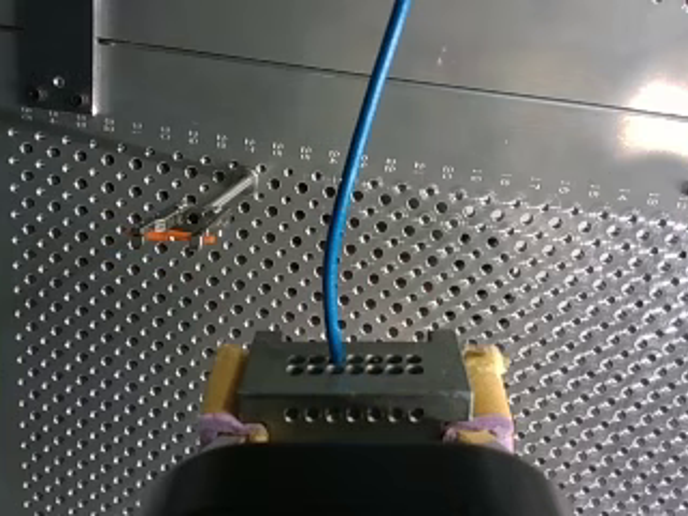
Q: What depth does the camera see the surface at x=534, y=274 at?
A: Approximately 46.5 cm
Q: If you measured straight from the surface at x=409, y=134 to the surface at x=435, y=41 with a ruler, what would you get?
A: Approximately 6.1 cm
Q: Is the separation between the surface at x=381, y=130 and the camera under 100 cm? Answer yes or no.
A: Yes
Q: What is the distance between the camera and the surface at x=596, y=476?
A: Approximately 50.7 cm
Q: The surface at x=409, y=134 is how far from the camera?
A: Approximately 44.4 cm
